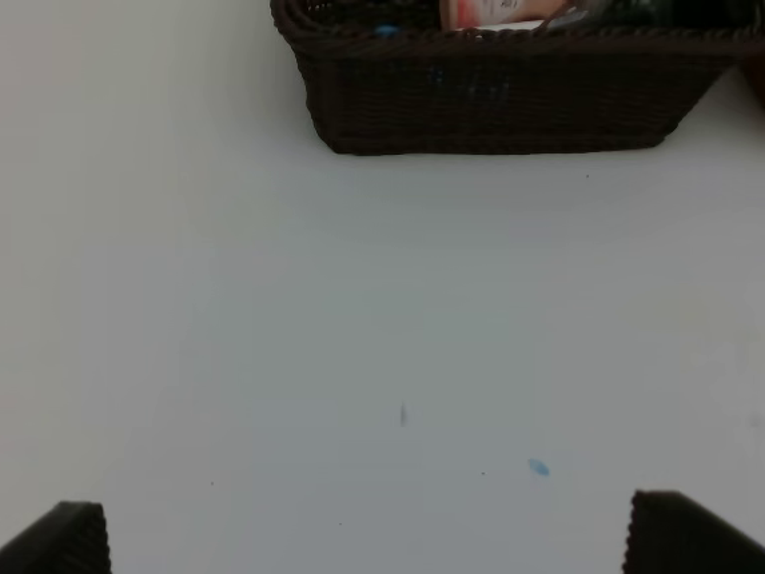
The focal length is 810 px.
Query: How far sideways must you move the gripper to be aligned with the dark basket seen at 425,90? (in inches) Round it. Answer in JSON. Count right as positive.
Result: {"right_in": 2}
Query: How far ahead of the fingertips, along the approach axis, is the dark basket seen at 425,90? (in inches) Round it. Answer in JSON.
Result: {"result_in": 16}
